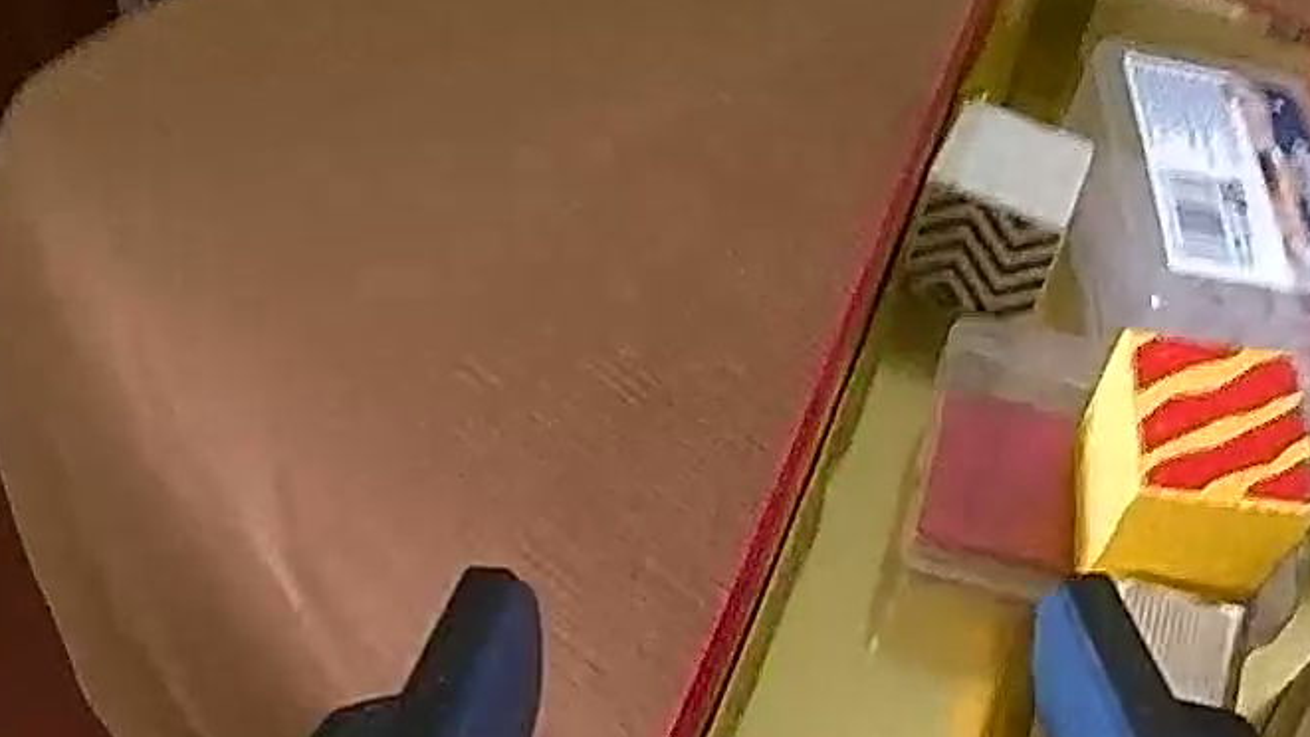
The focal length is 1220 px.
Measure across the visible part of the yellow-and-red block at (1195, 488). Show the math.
Physical span: about 3.7 cm
Edge pixels: (1179, 591), (1218, 350)
Span in the image = sqrt((1218 - 1179)^2 + (591 - 350)^2) = 244 px
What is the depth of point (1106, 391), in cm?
18.6
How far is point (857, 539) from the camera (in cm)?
21.0
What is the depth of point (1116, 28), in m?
0.28
